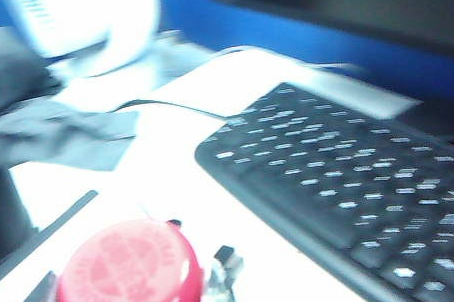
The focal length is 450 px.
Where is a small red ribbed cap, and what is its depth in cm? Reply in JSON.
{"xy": [129, 281], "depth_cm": 9.2}
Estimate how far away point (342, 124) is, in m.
0.44
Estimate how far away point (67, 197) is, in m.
0.47
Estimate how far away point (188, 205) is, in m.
0.43
